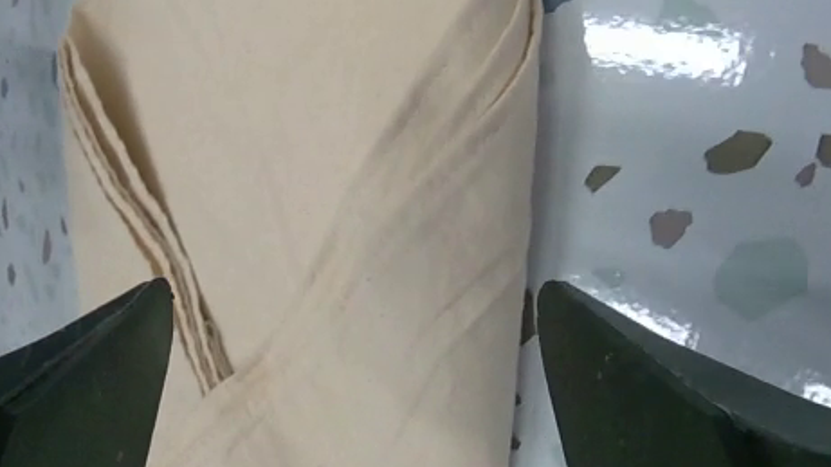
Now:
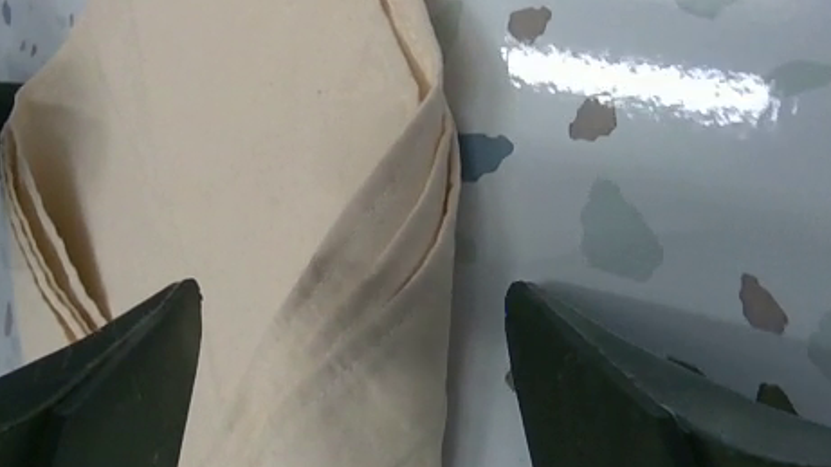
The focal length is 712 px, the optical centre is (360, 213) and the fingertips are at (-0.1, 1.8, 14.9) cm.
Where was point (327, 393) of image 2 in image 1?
[426, 208]
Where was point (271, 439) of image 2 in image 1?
[365, 267]
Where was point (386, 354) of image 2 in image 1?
[484, 160]
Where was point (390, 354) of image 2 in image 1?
[487, 160]
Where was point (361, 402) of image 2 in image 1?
[459, 210]
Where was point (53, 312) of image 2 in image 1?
[116, 212]
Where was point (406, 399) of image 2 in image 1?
[501, 200]
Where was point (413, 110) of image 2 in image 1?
out of view
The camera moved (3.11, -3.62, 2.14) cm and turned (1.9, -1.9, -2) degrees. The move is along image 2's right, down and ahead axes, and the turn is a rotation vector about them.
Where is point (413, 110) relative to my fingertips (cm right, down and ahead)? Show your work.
In image 1: out of view, so can't triangulate
Depth ≈ 16.1 cm
Right of the camera = (x − centre x) × depth ÷ focal length = (413 − 360) × 16.1 ÷ 712 = 1.2 cm
Down from the camera = (y − centre y) × depth ÷ focal length = (110 − 213) × 16.1 ÷ 712 = -2.3 cm
Offset = (right, down, depth) − fingertips = (1.2, -2.3, 16.1) − (-0.1, 1.8, 14.9) = (1.3, -4.1, 1.2) cm
Between the fingers? no
